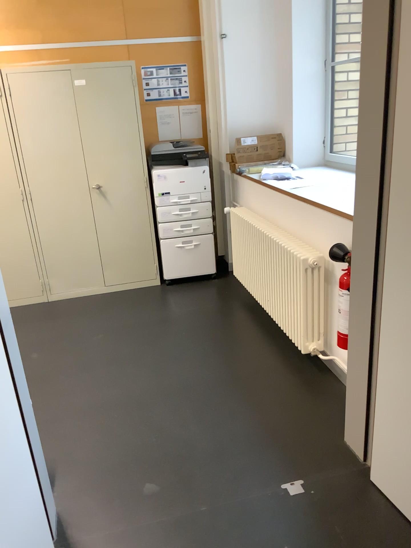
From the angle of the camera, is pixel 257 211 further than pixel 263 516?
Yes

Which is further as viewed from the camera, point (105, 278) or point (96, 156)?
point (105, 278)

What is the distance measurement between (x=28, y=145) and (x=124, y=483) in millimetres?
2725

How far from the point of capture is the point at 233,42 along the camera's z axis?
12.7 feet

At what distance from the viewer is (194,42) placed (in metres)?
4.13

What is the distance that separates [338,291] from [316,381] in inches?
24.2

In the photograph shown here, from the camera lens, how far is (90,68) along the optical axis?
3.53 metres

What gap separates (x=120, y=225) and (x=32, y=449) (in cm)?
265

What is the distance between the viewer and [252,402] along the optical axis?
7.99 feet

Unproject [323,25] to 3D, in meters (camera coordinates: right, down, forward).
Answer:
(0.94, -1.93, 3.62)

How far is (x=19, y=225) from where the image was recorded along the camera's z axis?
12.4 feet

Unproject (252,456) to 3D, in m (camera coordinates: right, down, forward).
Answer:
(0.22, 0.85, 2.06)

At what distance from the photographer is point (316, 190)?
9.57ft

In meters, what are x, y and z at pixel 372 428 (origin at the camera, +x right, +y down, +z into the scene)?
(0.65, 0.62, 1.77)

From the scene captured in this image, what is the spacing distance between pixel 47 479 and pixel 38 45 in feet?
11.4

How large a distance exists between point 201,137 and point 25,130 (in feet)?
5.20

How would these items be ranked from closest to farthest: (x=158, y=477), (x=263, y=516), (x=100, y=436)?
1. (x=263, y=516)
2. (x=158, y=477)
3. (x=100, y=436)

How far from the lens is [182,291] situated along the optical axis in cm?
401

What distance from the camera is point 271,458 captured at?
2.04 metres

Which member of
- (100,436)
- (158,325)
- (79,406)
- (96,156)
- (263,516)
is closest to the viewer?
(263,516)

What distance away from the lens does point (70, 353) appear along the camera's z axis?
3.09 meters

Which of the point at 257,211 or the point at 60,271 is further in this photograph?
the point at 60,271

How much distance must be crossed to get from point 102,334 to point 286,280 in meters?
1.43
